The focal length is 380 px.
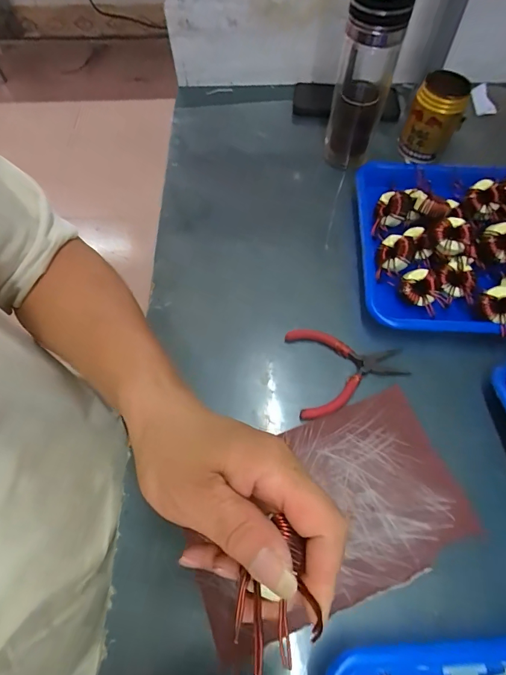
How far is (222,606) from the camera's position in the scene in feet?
0.954

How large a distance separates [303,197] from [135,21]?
8.154 feet

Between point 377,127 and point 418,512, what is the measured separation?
549 mm

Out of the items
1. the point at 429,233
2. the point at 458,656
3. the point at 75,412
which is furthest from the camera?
the point at 429,233

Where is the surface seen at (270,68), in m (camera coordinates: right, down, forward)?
(0.028, -0.443, 0.625)

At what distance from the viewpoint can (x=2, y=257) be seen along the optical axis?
0.282m

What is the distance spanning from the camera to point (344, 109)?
0.510 meters

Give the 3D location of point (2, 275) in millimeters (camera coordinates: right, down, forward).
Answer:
(-190, -47, 288)

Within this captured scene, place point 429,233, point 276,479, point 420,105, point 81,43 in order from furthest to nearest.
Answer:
point 81,43, point 420,105, point 429,233, point 276,479

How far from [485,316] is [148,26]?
271.6 centimetres

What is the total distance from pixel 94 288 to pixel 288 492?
0.237m

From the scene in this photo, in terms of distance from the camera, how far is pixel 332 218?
1.619 feet

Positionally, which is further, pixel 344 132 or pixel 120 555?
pixel 344 132

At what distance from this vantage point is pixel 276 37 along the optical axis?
599mm

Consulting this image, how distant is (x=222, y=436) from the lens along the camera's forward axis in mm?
208

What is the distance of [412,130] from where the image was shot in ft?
1.720

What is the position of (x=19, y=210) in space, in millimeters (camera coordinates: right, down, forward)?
(-182, -99, 296)

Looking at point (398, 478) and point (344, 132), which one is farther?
point (344, 132)

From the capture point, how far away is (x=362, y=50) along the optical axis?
43.2 centimetres

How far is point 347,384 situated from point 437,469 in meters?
0.107

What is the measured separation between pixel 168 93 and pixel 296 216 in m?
2.212

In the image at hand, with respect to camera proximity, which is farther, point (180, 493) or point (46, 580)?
point (46, 580)

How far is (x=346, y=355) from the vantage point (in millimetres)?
389
